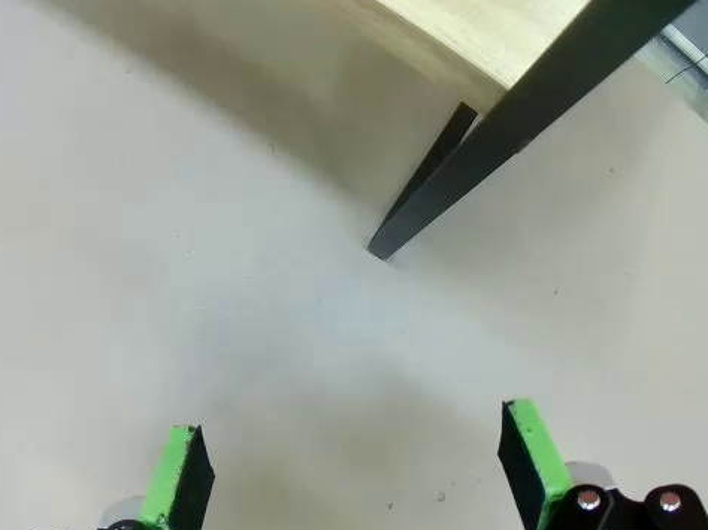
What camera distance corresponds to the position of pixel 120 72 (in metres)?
0.26

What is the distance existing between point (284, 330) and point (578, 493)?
176 mm

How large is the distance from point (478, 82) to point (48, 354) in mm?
228

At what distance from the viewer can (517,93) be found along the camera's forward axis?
10.2cm

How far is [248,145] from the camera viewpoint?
26.2cm

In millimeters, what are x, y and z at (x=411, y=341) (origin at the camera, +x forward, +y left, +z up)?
(259, -28, -37)

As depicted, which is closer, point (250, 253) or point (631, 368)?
point (250, 253)

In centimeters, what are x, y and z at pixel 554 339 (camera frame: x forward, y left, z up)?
(27.1, -10.7, -4.0)

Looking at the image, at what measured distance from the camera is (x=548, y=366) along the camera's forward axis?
0.27 meters

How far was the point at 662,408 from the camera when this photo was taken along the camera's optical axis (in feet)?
0.91

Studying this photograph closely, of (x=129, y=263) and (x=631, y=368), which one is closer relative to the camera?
(x=129, y=263)

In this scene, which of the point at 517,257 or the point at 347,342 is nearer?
the point at 347,342

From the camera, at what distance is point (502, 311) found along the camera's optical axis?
0.881 feet

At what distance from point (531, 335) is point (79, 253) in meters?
0.23

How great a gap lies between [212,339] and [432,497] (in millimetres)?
133

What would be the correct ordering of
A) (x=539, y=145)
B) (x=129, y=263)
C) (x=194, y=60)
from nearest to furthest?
(x=129, y=263) → (x=194, y=60) → (x=539, y=145)

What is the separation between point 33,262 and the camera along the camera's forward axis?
235mm

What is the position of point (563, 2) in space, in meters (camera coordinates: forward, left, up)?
(0.112, -0.051, 0.063)

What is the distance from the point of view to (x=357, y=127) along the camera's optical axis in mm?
272

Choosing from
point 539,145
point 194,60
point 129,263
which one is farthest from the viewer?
point 539,145

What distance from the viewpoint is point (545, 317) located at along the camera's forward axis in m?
0.27

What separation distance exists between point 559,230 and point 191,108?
0.21 m

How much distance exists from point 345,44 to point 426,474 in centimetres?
23.1
